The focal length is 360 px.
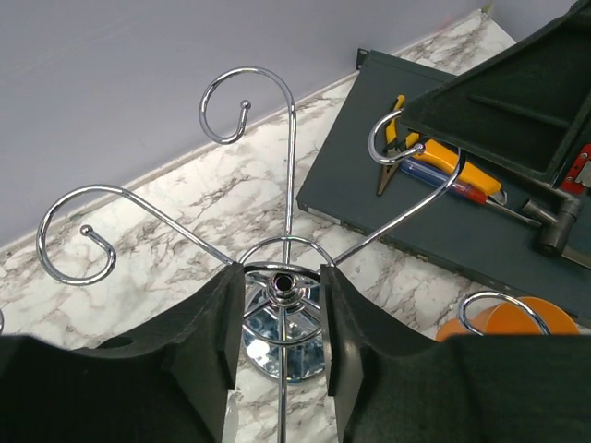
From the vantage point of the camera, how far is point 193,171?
1.907ft

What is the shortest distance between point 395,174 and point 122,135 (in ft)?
1.270

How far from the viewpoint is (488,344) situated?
33mm

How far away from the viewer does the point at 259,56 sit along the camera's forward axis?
1.666 feet

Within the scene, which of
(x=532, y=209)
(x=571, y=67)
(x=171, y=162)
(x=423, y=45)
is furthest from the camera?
(x=423, y=45)

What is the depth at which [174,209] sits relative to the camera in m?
0.561

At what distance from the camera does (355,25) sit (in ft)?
1.791

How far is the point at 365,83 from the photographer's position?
562mm

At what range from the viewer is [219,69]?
1.619 ft

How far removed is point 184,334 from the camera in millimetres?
77

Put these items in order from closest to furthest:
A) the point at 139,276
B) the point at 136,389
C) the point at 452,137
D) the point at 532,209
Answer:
the point at 136,389
the point at 452,137
the point at 532,209
the point at 139,276

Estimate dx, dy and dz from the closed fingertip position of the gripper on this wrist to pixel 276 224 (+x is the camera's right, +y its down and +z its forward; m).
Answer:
(-0.026, -0.021, 0.393)

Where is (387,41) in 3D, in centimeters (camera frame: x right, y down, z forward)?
(15.1, -31.5, 61.2)

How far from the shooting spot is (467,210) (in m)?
0.484

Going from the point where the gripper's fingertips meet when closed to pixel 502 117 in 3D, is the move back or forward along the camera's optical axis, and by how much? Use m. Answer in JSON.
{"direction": "forward", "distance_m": 0.020}

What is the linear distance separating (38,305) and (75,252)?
0.090 m

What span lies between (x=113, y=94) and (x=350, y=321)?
46.9cm

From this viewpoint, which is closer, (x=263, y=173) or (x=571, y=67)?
(x=571, y=67)

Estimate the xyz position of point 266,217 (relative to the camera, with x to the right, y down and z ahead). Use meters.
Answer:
(-0.048, -0.013, 0.547)

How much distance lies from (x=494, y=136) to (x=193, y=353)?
0.168m

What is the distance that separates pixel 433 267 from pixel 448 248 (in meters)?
0.047

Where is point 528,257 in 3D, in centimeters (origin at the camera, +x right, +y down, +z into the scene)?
(29.4, 4.0, 45.8)

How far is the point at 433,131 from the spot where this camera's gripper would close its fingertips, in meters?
0.113

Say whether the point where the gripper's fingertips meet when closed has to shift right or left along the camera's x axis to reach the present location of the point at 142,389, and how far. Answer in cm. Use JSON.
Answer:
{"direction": "left", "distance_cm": 1.6}

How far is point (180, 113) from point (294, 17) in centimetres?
20.5

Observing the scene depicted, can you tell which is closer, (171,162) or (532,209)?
(532,209)
